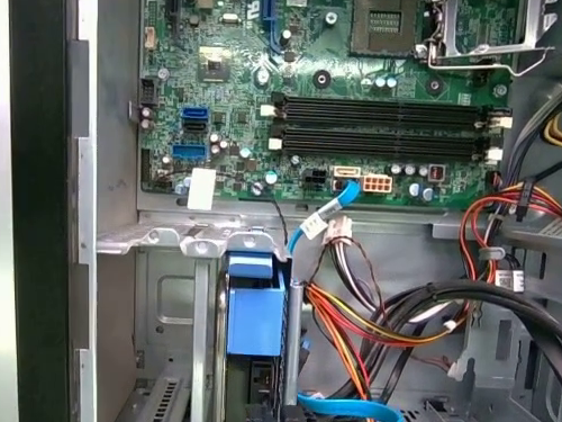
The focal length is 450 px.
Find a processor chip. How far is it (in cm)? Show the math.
Position in the image: (384, 12)
Edge pixels: (352, 21), (414, 24)
Span in pixels = sqrt((414 - 352)^2 + (24 - 21)^2) = 62 px
Actual span: about 4.1 cm
Depth = focal length * actual span / span in pixels = 450 * 4.1 / 62 = 29.8 cm
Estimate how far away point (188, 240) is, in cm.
17.3
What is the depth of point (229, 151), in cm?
30.5
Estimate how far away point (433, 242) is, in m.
0.33
